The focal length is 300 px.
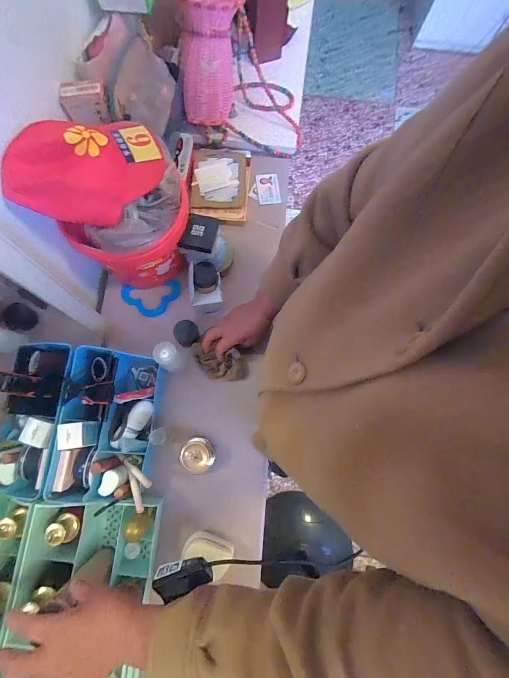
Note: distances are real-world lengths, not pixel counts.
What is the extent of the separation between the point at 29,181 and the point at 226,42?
58.1 centimetres

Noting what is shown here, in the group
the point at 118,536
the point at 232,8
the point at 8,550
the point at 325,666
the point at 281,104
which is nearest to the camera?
the point at 325,666

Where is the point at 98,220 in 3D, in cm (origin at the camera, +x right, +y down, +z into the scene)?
(-25.3, -18.8, 46.8)

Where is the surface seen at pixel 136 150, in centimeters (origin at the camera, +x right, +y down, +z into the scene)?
(-18.9, -29.5, 47.0)

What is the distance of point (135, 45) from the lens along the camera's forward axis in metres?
0.561

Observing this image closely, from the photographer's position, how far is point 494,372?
0.162m

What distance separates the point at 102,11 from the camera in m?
0.559

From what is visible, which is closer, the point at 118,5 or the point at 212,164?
the point at 118,5

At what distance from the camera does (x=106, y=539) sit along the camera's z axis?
0.519 metres

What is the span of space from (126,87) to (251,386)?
2.164 ft

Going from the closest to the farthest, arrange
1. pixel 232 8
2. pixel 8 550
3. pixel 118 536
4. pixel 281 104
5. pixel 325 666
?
pixel 325 666 → pixel 8 550 → pixel 118 536 → pixel 232 8 → pixel 281 104

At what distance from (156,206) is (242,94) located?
556 millimetres

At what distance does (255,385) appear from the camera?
671 mm

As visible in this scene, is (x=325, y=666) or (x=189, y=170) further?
(x=189, y=170)

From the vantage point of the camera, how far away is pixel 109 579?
1.532 feet

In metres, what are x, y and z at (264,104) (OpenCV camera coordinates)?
(0.018, -0.628, 0.841)

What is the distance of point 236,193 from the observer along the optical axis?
0.751 metres

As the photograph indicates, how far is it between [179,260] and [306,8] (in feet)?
3.023

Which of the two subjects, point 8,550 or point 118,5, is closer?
point 8,550

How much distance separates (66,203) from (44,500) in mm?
459

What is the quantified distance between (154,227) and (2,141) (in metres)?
0.611

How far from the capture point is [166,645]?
305 millimetres

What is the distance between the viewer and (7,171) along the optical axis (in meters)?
0.376
